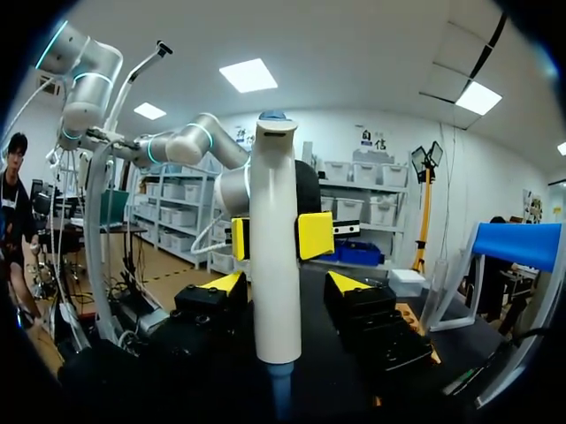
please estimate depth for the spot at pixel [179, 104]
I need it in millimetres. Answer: About 2593 millimetres.
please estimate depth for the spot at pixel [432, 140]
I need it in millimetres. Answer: Roughly 2021 millimetres.
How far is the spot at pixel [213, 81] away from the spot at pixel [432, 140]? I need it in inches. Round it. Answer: Estimated: 129 inches.
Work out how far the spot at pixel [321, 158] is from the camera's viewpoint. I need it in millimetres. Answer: Roughly 2526 millimetres.
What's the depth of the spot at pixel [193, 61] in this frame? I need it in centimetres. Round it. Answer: 155 centimetres.
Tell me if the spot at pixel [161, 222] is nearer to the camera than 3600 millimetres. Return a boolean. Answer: True
